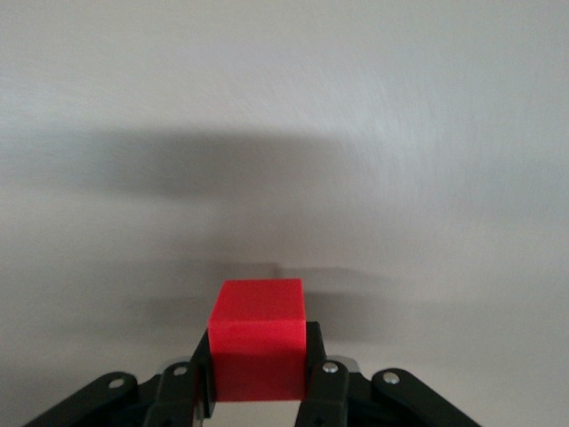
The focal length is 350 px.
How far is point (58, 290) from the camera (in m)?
0.186
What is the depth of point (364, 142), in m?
0.166
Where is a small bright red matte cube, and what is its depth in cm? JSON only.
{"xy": [258, 320], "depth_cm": 12.1}
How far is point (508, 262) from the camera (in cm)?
17.6
